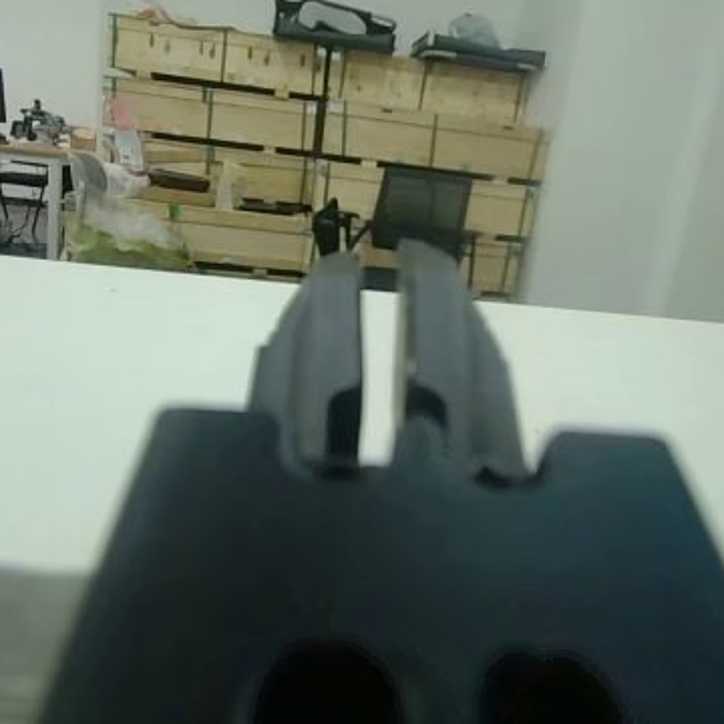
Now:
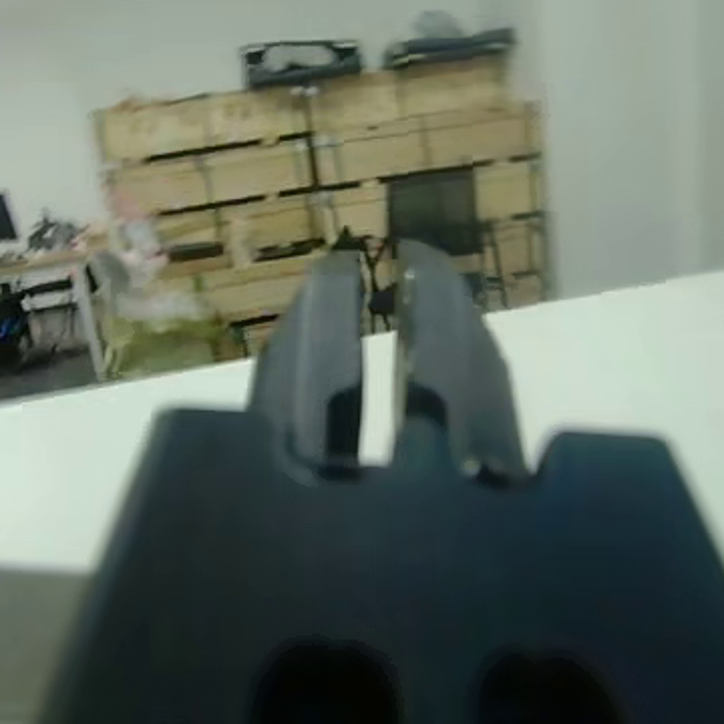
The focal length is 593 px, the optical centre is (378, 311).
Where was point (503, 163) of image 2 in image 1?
[502, 182]
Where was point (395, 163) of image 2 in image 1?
[399, 152]
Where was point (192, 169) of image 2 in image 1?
[197, 100]
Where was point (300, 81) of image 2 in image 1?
[327, 44]
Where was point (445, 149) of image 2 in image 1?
[450, 152]
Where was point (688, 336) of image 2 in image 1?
[630, 359]
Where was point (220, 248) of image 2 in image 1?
[205, 185]
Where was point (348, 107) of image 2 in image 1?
[369, 84]
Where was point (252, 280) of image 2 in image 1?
[228, 225]
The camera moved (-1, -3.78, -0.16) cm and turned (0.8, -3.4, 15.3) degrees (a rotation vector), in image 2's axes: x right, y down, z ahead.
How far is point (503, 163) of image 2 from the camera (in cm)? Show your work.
Same point in image 1: (502, 182)
Lens distortion: small
Corrected for the turn = (502, 182) rotated by (-0.8, 3.4, -15.3) degrees = (500, 156)
Disparity in y = 156 − 163 = -7 px, too small to triangulate
Depth ≈ 264.8 cm
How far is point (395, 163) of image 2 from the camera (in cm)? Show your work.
Same point in image 1: (399, 152)
Lens distortion: small
Corrected for the turn = (399, 152) rotated by (-0.8, 3.4, -15.3) degrees = (392, 156)
Disparity in y = 156 − 163 = -7 px, too small to triangulate
Depth ≈ 263.3 cm
